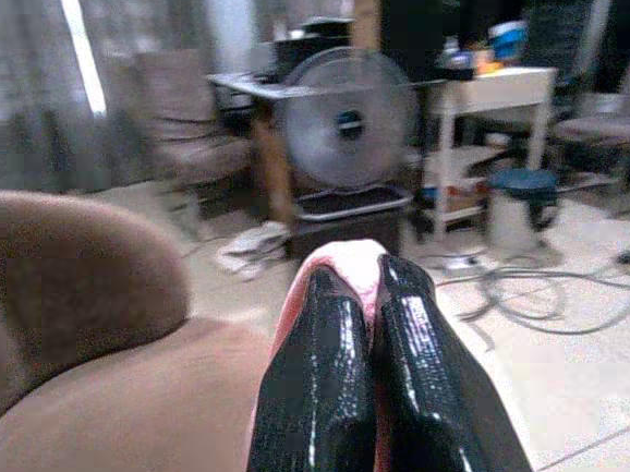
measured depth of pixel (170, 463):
589 mm
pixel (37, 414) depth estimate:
711 mm
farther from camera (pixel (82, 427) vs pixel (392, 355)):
pixel (82, 427)
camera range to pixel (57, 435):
657 mm
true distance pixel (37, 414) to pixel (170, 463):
278 mm
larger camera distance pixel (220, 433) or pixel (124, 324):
pixel (124, 324)
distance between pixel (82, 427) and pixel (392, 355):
748 mm
